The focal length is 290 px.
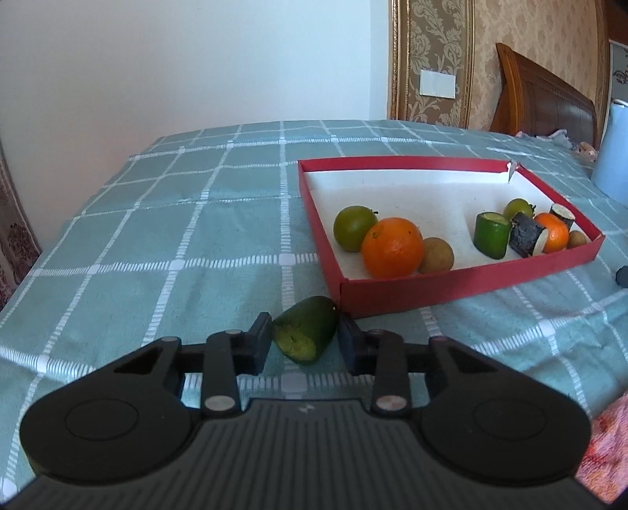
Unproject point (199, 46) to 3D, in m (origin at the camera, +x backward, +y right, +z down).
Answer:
(-0.603, -0.283, -0.539)

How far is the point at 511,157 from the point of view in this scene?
0.472 m

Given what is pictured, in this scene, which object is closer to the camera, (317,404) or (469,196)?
(317,404)

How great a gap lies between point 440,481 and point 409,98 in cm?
98.1

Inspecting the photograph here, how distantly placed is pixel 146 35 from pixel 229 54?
24.4cm

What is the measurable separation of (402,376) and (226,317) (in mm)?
132

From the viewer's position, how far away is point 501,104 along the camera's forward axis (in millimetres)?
951

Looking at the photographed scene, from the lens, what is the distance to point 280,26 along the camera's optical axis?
2.104 ft

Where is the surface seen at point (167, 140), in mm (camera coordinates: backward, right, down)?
(-548, -300, -233)

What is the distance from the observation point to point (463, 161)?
32.7 cm

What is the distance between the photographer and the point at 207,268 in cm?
21.7

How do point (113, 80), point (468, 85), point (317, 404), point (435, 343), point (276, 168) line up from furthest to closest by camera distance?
point (468, 85)
point (113, 80)
point (276, 168)
point (435, 343)
point (317, 404)

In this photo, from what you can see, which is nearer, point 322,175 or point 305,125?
point 322,175

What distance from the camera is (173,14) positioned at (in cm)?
52.1

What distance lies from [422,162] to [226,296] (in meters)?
0.268

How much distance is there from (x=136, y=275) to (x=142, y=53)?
0.702 metres

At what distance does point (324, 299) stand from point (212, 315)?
0.243 feet

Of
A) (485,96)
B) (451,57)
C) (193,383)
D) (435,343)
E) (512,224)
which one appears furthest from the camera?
(485,96)

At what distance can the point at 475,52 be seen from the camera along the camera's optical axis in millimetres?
831

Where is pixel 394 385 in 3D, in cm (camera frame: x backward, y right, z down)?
(-6.8, 2.3, 3.6)

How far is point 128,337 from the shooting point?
159mm

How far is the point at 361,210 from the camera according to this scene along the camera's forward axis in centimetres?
21.3

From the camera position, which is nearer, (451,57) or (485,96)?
(451,57)
